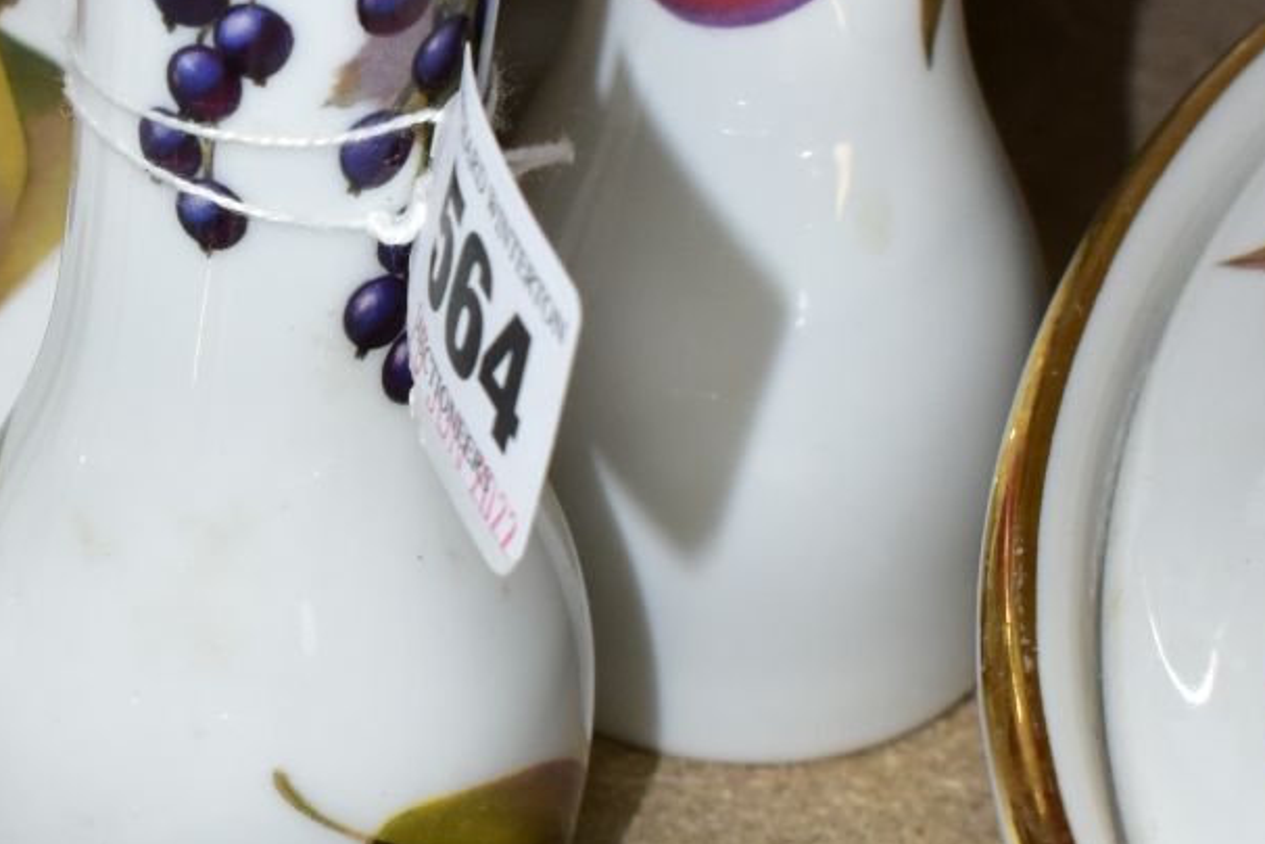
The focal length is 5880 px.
Please estimate the real-world length of the auction lot tag located at (487, 333), taking its longest visible dimension.
=> 37 mm
What depth would a depth sensor at the camera report for the auction lot tag located at (487, 333)?
=> 425 mm
